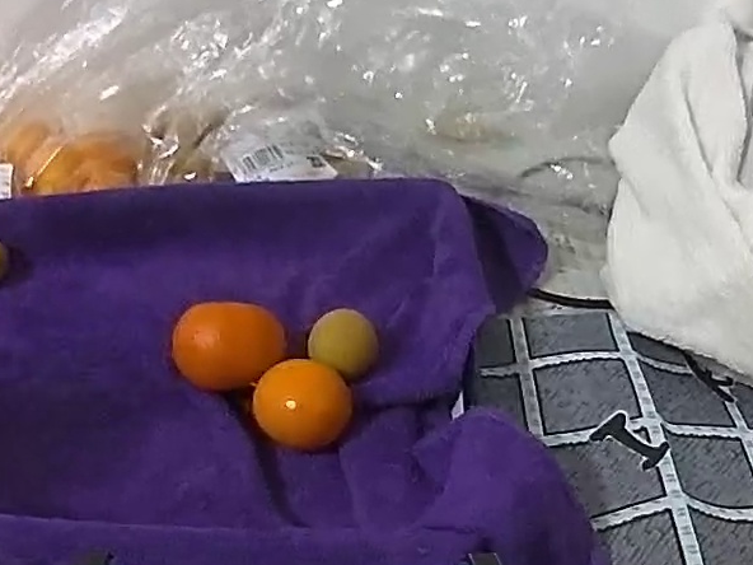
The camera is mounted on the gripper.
For the purple towel seen at (20, 426) to be centred across the width of the image, it must move to the right.
Since the orange seen at (304, 397) won't move, the purple towel seen at (20, 426) must go to the right in the image to meet it.
